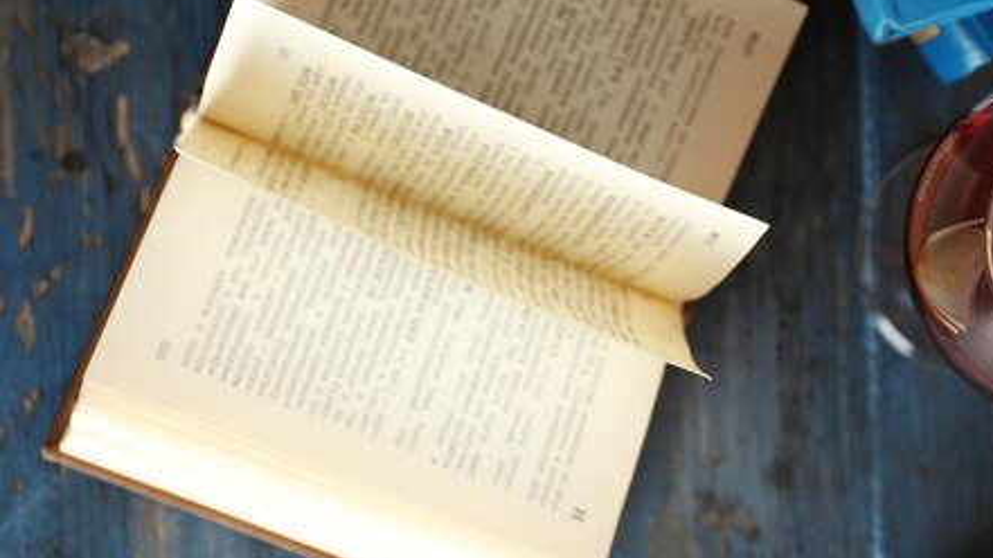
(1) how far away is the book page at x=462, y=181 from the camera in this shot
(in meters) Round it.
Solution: The book page at x=462, y=181 sits about 0.73 m away.
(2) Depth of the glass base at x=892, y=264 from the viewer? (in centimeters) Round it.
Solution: The glass base at x=892, y=264 sits about 78 cm away.
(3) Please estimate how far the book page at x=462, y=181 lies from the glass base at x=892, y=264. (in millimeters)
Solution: 152 mm
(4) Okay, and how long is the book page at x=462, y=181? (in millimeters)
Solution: Around 170 mm, longest side.
